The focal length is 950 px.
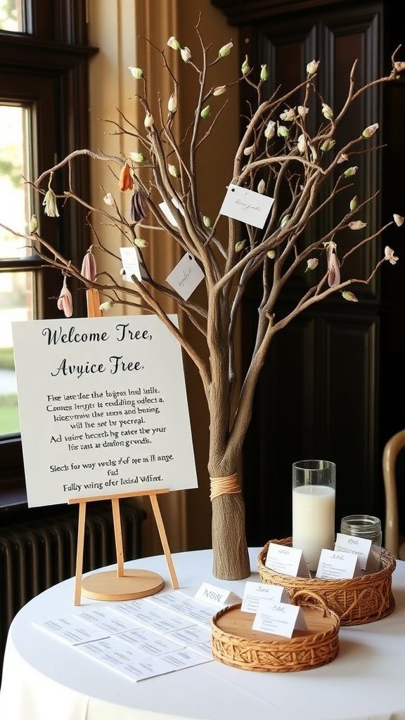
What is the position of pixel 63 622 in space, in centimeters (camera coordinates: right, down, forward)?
(-26, 48, 175)

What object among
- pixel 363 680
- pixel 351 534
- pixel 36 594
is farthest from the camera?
pixel 36 594

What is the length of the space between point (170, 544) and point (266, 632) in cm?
153

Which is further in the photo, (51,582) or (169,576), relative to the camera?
(51,582)

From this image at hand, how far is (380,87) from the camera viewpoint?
281 centimetres

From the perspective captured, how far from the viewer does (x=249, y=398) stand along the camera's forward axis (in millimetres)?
1959

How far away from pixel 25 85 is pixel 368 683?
2.09m

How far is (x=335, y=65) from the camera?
9.58ft

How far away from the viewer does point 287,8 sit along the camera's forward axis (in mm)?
2975

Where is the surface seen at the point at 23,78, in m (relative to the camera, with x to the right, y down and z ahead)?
(-0.54, -0.85, 2.87)

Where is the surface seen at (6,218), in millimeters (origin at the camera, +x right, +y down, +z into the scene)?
(-592, -428, 2883)

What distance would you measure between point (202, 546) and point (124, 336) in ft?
4.80

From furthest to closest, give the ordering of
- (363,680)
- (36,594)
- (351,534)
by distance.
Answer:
(36,594) > (351,534) > (363,680)

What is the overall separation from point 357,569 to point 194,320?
603 mm

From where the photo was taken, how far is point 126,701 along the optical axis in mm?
1427

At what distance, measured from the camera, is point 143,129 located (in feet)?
9.30

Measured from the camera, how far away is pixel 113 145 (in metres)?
2.91

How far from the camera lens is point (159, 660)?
5.11 ft

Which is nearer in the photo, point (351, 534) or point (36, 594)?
point (351, 534)

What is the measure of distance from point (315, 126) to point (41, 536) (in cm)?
150

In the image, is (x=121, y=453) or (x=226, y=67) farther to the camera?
(x=226, y=67)

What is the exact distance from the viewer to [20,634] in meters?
1.70

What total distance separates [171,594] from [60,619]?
23 cm
